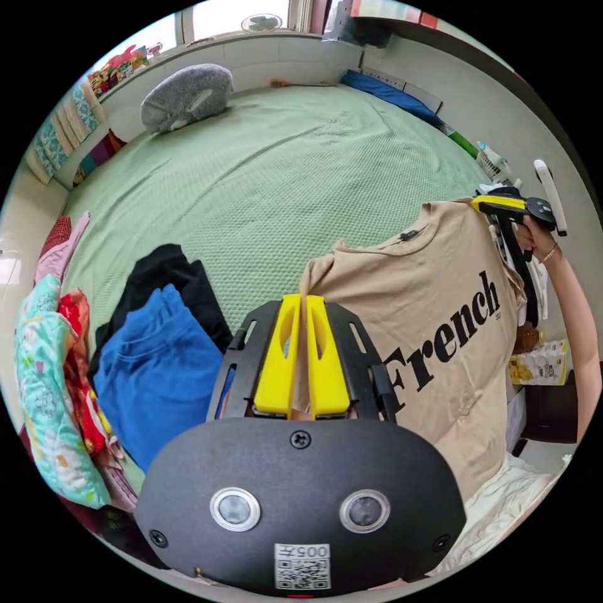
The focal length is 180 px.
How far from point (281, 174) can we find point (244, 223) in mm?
157

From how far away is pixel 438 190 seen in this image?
1.128 ft

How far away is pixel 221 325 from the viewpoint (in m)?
0.20

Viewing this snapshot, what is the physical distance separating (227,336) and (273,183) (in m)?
0.32

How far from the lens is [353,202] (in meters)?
0.31

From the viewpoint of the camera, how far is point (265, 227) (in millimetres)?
289

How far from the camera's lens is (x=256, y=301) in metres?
0.26

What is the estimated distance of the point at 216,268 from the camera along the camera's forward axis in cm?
26.5

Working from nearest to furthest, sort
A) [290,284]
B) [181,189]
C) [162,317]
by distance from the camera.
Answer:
1. [162,317]
2. [290,284]
3. [181,189]

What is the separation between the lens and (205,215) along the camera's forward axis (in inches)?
11.33

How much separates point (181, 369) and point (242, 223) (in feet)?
0.84

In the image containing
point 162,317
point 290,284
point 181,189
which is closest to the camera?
point 162,317

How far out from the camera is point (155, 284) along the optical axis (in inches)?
8.00

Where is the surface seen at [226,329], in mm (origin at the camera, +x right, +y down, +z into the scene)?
(-94, 29, 201)

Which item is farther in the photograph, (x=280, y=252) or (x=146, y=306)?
(x=280, y=252)

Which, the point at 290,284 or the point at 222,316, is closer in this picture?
the point at 222,316

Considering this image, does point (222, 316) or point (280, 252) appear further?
point (280, 252)

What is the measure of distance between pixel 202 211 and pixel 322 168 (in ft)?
0.92

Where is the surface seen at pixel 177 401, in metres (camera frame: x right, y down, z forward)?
(-0.155, 0.117, 0.163)

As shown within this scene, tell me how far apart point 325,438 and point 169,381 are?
0.22 m

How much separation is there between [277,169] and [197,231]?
228mm

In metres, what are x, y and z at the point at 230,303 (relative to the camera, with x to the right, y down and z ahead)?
(-0.111, -0.002, 0.254)

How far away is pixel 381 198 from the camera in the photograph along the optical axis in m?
0.32
